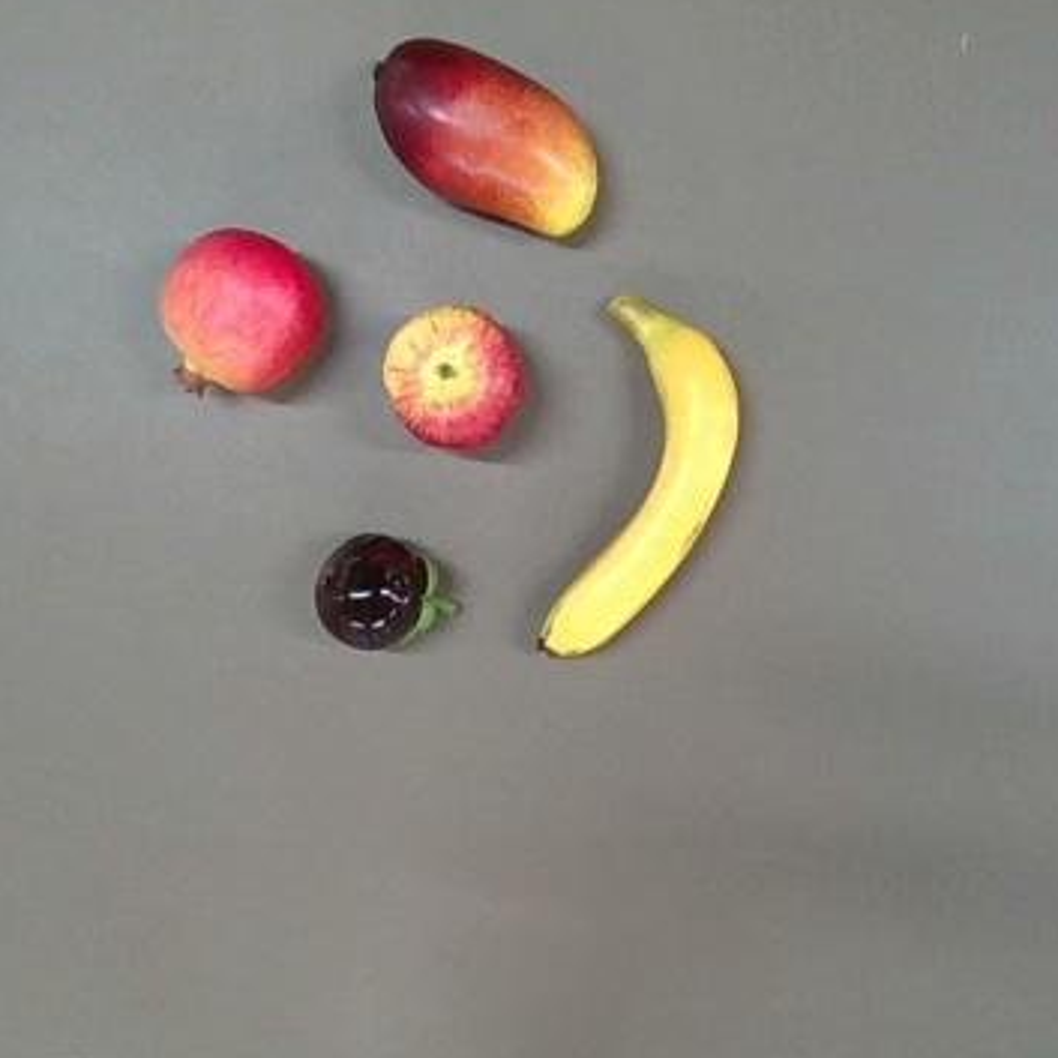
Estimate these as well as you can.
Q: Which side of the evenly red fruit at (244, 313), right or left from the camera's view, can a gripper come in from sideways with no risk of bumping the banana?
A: Left.
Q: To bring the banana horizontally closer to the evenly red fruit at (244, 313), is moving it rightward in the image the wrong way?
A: Yes.
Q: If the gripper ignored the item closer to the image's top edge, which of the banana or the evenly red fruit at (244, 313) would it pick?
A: The banana.
